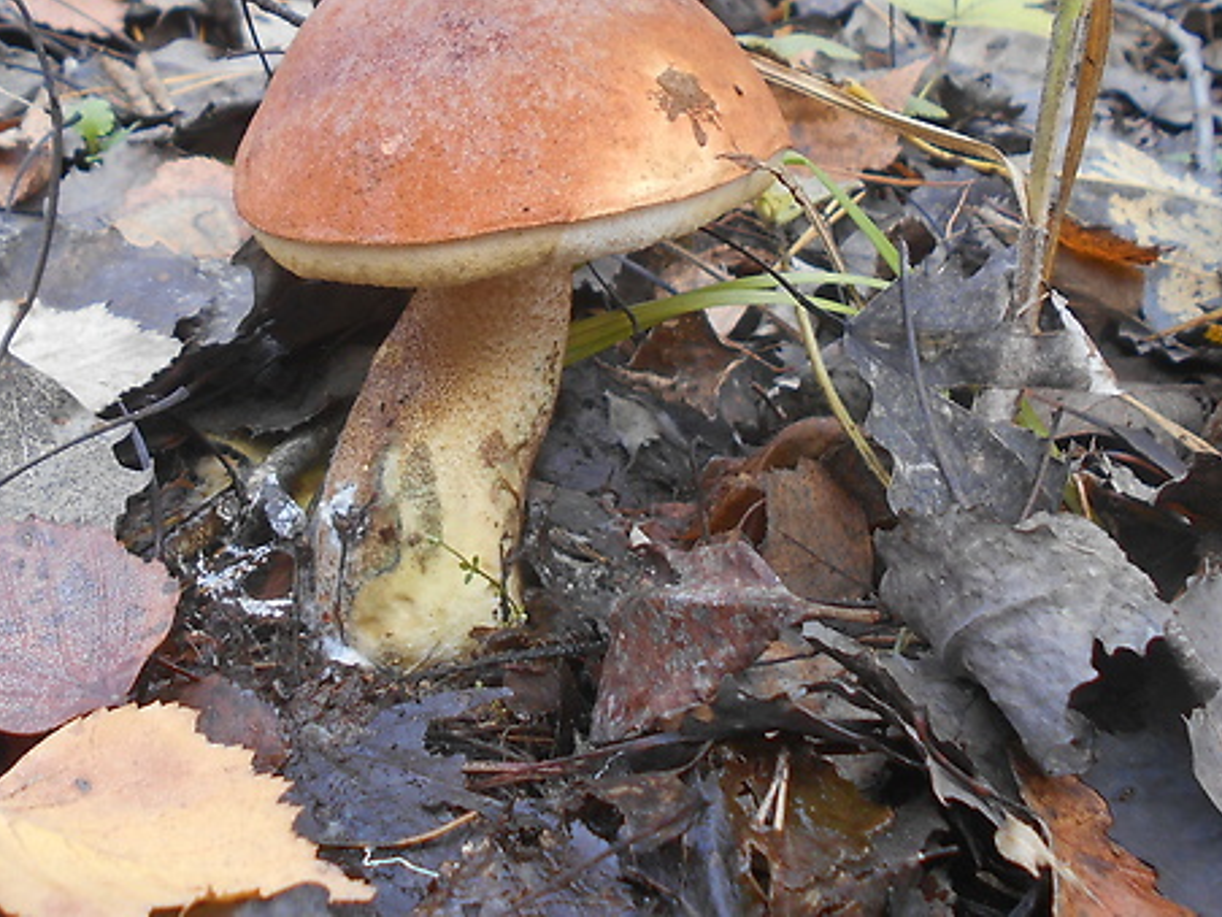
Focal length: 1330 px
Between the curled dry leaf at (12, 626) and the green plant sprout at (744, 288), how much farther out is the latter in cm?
Estimated 5 centimetres.
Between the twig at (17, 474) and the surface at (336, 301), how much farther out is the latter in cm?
Estimated 6 centimetres.
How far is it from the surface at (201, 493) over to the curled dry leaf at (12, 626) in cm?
Straight line: 6 centimetres.
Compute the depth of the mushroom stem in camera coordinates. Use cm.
About 20 centimetres.
